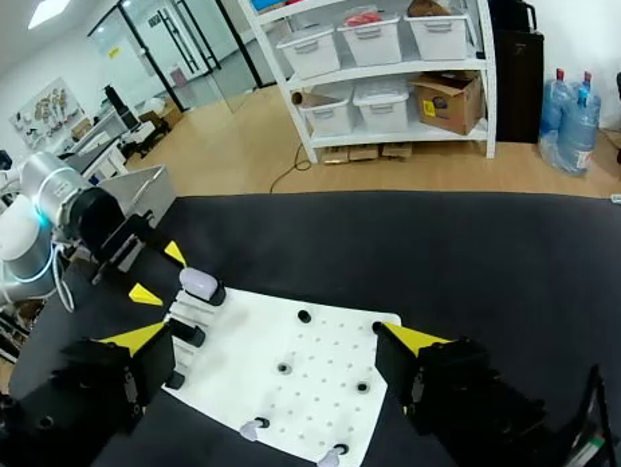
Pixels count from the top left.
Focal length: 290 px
Would you say the spot at column 471, row 159 is behind the spot at column 429, row 203, depth-wise, from the camera's view? Reply YES or NO.
YES.

Estimate the distance from the camera to the spot at column 244, row 8. (Unit: centimeters) Use a full sentence.
The depth of the spot at column 244, row 8 is 111 cm.

Which is nearer in depth, the spot at column 337, row 188 or the spot at column 360, row 232? Use a full sentence.
From the camera's viewpoint, the closer of the spot at column 337, row 188 and the spot at column 360, row 232 is the spot at column 360, row 232.

